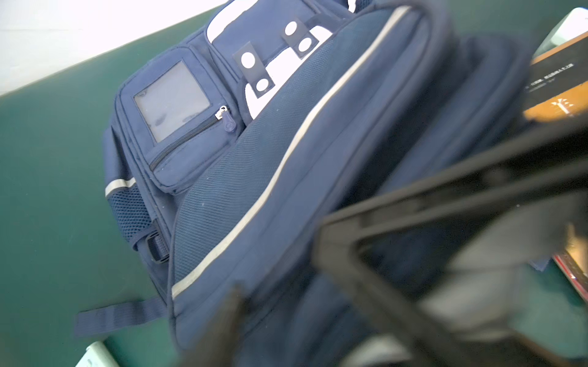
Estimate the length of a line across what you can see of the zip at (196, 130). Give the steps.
Real size ~ 10.7 cm
Edge pixels: (149, 166), (227, 107)
Apparent size = sqrt((227 - 149)**2 + (166 - 107)**2) = 98 px
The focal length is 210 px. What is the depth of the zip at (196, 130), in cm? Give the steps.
Distance from the camera = focal length * real size / apparent size = 210 * 10.7 / 98 = 22.9 cm
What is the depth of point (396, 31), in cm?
9.3
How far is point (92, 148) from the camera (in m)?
0.319
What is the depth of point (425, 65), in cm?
8.6
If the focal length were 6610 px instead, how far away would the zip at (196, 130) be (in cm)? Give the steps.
Distance from the camera = focal length * real size / apparent size = 6610 * 10.7 / 98 = 721.7 cm
